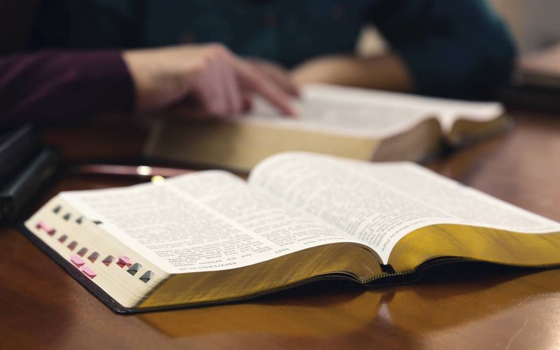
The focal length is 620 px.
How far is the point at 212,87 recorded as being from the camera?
0.89 meters

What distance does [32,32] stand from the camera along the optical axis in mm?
1224

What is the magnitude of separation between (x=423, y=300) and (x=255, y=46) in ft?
3.48

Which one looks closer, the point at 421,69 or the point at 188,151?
the point at 188,151

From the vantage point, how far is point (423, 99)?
1155 millimetres

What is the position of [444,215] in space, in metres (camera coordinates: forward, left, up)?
(0.55, -0.15, -0.04)

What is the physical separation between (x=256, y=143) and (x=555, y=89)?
2.50 ft

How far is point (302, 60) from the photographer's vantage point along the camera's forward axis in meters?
1.53

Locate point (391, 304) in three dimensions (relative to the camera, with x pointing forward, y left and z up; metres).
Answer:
(0.46, -0.08, -0.10)

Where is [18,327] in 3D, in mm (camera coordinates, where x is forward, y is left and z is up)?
(411, 174, -101)

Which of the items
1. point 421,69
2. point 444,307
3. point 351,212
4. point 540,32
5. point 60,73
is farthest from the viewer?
point 540,32

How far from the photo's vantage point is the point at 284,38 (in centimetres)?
146

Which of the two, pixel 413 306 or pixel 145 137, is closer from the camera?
pixel 413 306

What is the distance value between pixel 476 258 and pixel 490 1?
1.73m

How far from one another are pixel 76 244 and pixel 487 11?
1.27m

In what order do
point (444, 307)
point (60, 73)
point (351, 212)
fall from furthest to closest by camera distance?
1. point (60, 73)
2. point (351, 212)
3. point (444, 307)

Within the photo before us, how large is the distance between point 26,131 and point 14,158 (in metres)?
0.07

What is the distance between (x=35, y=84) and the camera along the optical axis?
846 mm

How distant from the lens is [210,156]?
0.85 metres

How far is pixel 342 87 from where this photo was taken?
1.38 m

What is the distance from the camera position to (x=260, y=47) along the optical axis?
1440 mm

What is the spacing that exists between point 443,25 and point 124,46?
2.49 feet

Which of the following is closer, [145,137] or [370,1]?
[145,137]
